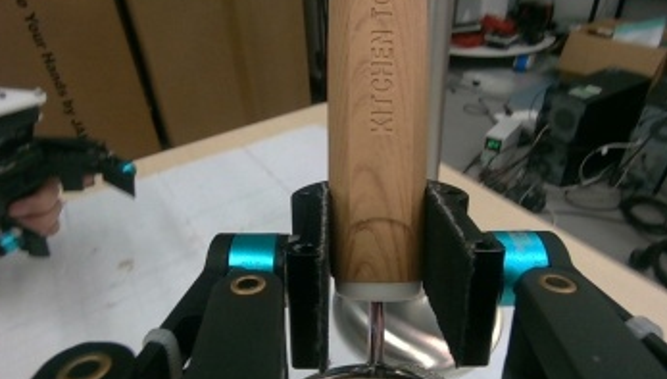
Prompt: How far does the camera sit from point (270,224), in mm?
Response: 484

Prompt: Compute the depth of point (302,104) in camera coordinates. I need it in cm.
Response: 223.8

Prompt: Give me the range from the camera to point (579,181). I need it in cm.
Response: 162.1

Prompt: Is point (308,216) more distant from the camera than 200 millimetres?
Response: no

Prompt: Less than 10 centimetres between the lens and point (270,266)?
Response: yes

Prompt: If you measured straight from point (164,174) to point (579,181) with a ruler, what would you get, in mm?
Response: 1578

